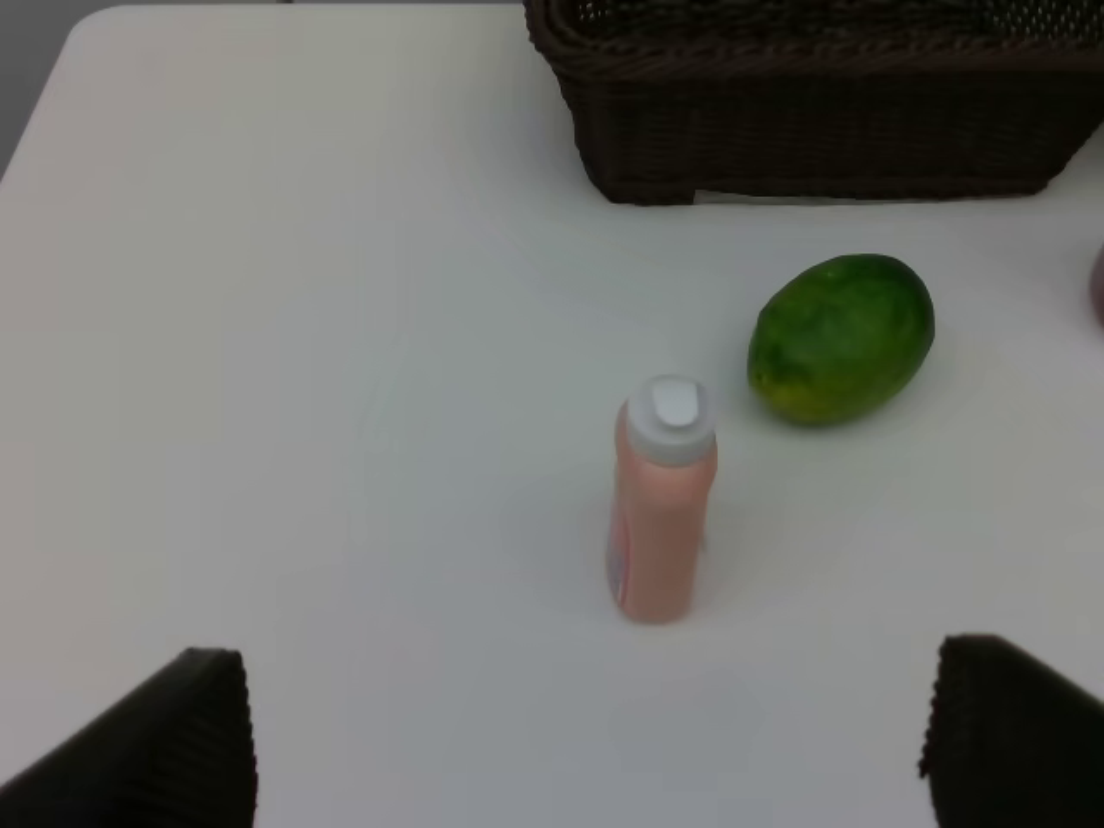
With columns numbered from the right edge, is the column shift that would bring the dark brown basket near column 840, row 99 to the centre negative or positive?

Positive

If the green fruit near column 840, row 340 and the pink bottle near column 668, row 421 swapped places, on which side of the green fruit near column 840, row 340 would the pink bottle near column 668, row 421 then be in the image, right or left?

Right

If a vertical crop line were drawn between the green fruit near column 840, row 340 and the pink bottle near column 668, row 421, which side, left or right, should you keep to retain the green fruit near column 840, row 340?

Right

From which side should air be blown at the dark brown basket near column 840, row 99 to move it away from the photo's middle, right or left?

Left

